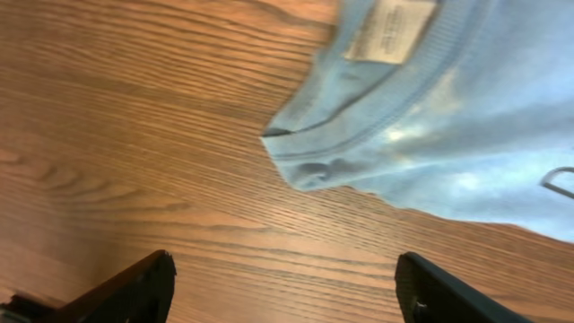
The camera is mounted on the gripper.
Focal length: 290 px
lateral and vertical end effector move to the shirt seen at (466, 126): right by 109 mm, up by 18 mm
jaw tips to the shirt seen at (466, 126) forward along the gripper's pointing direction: 95 mm
